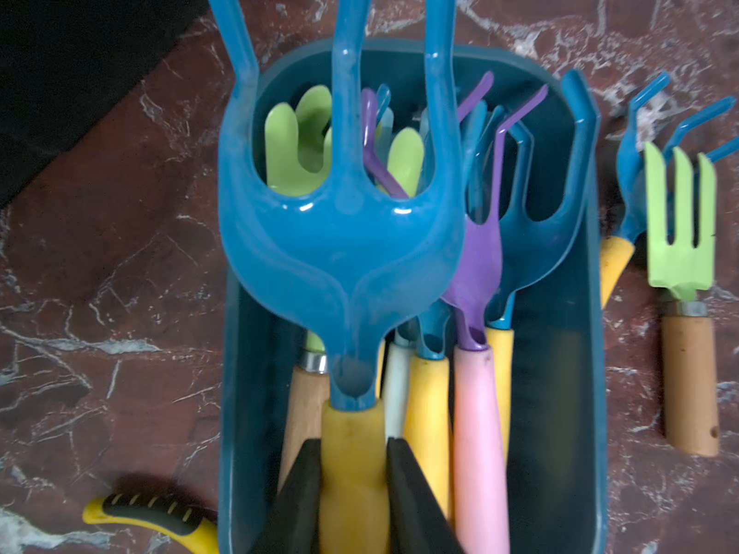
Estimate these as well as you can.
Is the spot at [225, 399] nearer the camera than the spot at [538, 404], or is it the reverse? the spot at [225, 399]
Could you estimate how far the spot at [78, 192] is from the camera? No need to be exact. about 181 mm
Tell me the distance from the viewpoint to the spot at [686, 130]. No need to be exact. about 222 mm
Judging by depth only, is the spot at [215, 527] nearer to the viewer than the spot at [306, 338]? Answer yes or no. no
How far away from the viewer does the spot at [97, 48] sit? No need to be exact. about 154 mm
